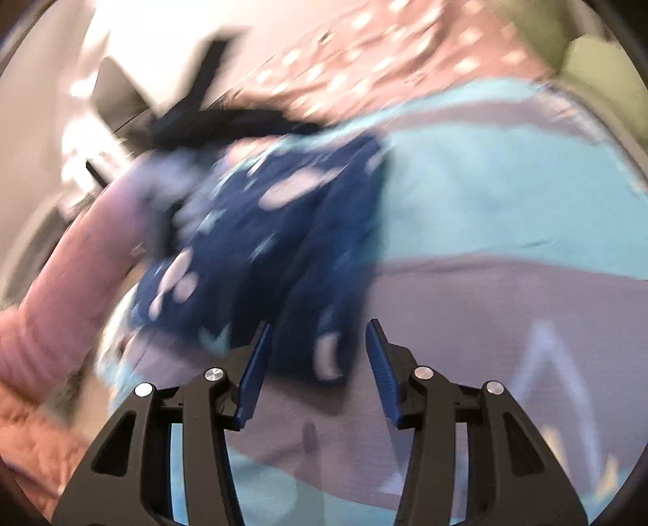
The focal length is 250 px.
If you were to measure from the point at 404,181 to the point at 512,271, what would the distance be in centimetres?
16.7

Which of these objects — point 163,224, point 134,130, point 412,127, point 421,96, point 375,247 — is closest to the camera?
point 163,224

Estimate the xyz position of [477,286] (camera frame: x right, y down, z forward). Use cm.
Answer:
(11.5, 1.7, 15.7)

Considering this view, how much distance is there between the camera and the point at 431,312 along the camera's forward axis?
6.43 inches

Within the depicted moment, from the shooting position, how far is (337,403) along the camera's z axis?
0.151 meters

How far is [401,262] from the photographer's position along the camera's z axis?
20.3 centimetres

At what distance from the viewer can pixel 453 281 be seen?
0.554 feet

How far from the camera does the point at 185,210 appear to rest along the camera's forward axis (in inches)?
7.34

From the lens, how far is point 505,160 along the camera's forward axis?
0.222 metres

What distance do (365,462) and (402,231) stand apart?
0.194 m

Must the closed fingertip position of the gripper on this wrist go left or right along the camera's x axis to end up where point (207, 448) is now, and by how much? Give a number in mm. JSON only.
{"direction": "left", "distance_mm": 30}

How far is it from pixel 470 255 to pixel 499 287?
38 millimetres

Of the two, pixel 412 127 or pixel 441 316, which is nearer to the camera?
pixel 441 316

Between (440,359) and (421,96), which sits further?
(421,96)

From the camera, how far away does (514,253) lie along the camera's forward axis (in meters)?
0.155

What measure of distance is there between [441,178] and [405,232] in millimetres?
91

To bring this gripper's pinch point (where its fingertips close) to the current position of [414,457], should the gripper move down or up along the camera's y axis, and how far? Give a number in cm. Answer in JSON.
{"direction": "down", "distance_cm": 1.9}

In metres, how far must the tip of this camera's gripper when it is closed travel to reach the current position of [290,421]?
0.089

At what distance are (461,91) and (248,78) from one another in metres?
1.137

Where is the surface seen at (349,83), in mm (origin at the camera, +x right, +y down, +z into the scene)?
(110, -689, 774)

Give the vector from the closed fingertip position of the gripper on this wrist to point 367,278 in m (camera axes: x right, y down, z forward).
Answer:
(0.038, -0.023, 0.079)

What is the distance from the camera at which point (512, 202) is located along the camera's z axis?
184 mm

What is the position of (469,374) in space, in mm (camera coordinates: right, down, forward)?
(93, 70, 125)

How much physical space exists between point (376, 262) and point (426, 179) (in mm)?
125

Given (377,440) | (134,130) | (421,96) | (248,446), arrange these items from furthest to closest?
(134,130)
(421,96)
(248,446)
(377,440)

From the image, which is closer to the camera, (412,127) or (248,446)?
(248,446)

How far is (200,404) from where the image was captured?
0.062 m
